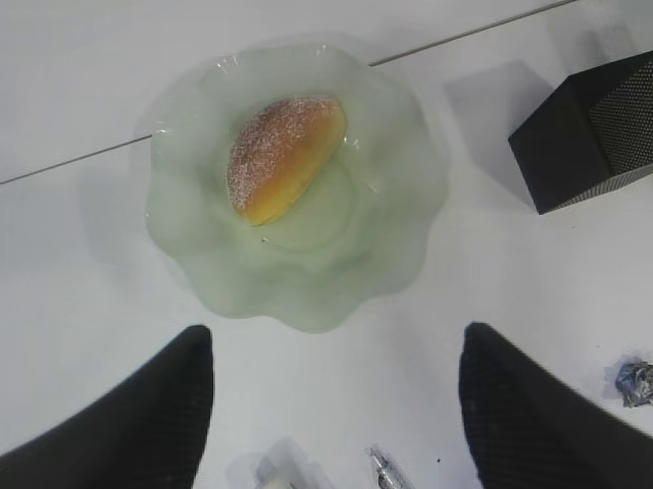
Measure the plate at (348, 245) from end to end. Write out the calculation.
Real span: about 21.3 cm
Edge pixels: (152, 157), (437, 211)
Span in the image = sqrt((437 - 152)^2 + (211 - 157)^2) = 290 px
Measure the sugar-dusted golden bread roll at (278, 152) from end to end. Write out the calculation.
Real span: about 10.7 cm
Edge pixels: (235, 208), (322, 98)
Span in the image = sqrt((322 - 235)^2 + (208 - 98)^2) = 140 px
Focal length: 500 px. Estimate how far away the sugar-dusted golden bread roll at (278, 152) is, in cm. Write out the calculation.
Distance from the camera = focal length * real span / span in the image = 500 * 10.7 / 140 = 38.2 cm
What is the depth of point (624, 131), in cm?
39.0
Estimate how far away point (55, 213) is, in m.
0.414
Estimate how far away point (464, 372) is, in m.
0.115
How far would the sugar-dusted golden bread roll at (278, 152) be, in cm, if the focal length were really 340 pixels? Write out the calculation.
Distance from the camera = focal length * real span / span in the image = 340 * 10.7 / 140 = 26.0 cm
